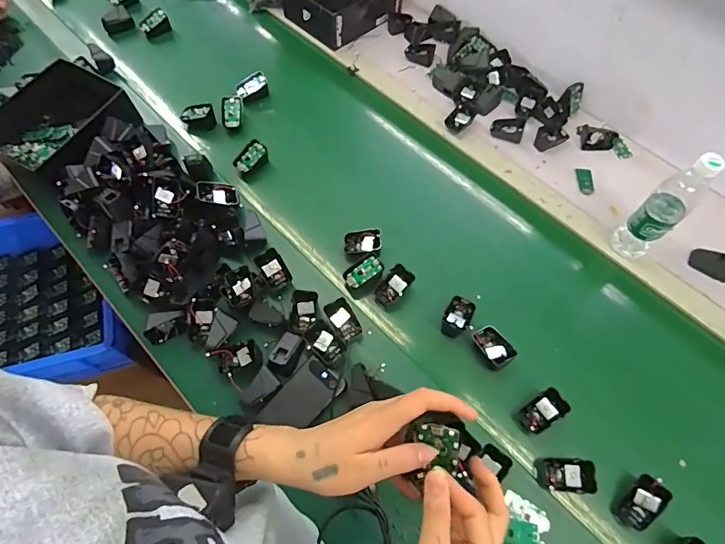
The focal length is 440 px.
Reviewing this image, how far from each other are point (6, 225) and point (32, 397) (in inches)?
39.96

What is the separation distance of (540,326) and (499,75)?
1.885 ft

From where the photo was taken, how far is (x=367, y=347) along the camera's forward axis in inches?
29.21

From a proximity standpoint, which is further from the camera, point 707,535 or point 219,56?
point 219,56

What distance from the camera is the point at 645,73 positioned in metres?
0.908

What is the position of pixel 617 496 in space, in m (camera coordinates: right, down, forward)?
(0.361, 0.318, 0.625)

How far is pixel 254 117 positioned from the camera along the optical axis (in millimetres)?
969

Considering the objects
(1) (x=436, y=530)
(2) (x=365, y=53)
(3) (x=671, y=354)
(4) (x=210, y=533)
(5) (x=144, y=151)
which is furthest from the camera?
(2) (x=365, y=53)

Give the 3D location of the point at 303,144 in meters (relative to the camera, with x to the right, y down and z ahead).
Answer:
(-0.128, -0.277, 0.961)

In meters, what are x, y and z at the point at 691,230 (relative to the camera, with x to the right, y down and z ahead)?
(0.625, -0.079, 0.838)

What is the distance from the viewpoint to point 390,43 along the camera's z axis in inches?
42.76

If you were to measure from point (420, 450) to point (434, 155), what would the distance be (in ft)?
2.377

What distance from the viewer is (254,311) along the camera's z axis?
0.730 m

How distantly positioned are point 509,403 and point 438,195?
1.470ft

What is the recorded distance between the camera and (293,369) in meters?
0.714

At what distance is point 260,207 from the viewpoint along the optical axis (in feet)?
2.965

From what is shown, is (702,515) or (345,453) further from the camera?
(702,515)

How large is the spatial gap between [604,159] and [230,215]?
2.518 feet

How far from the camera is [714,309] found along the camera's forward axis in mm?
770

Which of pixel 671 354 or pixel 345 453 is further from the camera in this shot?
pixel 671 354

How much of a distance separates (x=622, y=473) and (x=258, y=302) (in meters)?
0.608

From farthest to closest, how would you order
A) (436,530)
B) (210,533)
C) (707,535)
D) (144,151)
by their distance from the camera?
(144,151) → (707,535) → (436,530) → (210,533)

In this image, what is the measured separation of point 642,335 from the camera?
0.768 m
